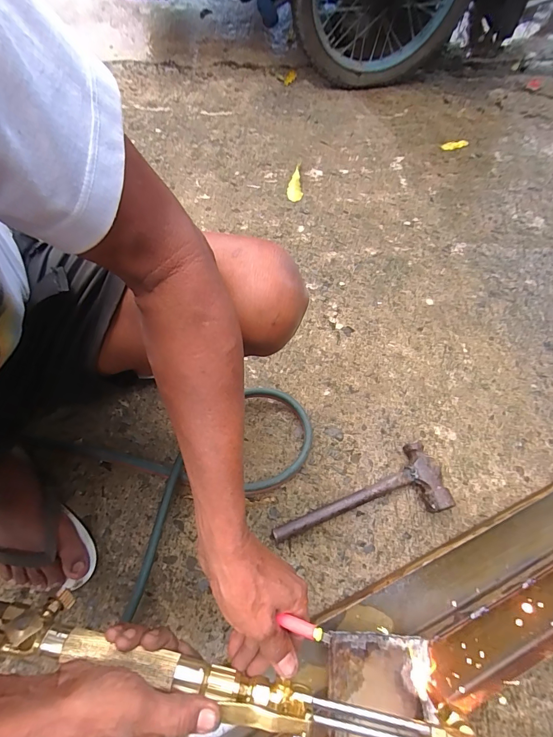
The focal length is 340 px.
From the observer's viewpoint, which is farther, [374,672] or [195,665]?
[374,672]

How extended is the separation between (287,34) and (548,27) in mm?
803

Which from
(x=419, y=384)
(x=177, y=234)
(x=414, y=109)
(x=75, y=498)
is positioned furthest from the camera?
(x=414, y=109)

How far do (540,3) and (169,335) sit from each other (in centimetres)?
153.3

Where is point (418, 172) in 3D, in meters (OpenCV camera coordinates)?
(0.372, -0.512, 0.940)

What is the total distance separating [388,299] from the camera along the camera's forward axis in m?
0.721

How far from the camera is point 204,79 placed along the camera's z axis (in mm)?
1191

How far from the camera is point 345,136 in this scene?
1058 millimetres

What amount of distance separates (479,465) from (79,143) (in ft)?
2.014

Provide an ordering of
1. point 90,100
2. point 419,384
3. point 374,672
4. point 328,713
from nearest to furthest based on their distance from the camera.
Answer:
point 90,100
point 328,713
point 374,672
point 419,384

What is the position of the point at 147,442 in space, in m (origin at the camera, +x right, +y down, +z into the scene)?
(-0.210, 0.122, 0.544)

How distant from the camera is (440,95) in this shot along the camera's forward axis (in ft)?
3.683

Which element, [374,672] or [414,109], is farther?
[414,109]

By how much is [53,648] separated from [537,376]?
0.787m

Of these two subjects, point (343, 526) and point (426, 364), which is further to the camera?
point (426, 364)

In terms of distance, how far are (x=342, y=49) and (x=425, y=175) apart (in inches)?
19.93

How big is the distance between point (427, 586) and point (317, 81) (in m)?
1.404

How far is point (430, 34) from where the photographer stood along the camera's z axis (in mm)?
1062

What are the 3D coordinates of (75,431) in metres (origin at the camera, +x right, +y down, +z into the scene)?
(-0.331, 0.106, 0.549)

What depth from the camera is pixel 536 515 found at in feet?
1.640

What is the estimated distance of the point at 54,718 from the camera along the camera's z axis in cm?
23.2

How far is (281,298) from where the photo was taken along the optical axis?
0.306 metres

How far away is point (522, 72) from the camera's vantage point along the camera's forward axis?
3.775ft
